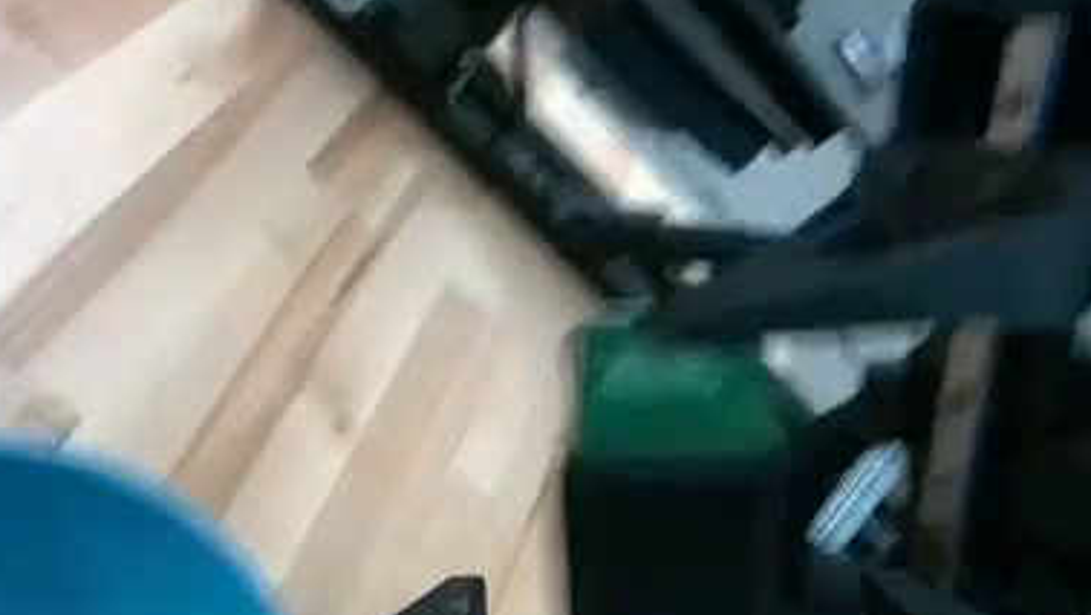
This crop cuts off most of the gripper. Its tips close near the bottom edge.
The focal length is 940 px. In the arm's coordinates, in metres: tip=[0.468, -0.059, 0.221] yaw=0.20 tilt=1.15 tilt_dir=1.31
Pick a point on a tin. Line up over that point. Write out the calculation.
Tin: at (676, 584)
Spot straight below the gripper: (676, 611)
Offset right in the picture ≈ 0.000 m
Offset up in the picture ≈ 0.003 m
Picture right, in the arm's axes = (cos(yaw), sin(yaw)) = (cos(0.20), sin(0.20)) = (0.980, 0.199)
Picture up, in the arm's axes = (-sin(yaw), cos(yaw)) = (-0.199, 0.980)
Move = offset right × picture right + offset up × picture up = 0.000 × (0.980, 0.199) + 0.003 × (-0.199, 0.980) = (-0.001, 0.003) m
Target = tip + move = (0.468, -0.059) + (-0.001, 0.003) = (0.467, -0.056) m
Length of the move = √((-0.001)² + 0.003²) = 0.003 m
Lined up already (within 0.02 m)? 0.003 < 0.02, so yes
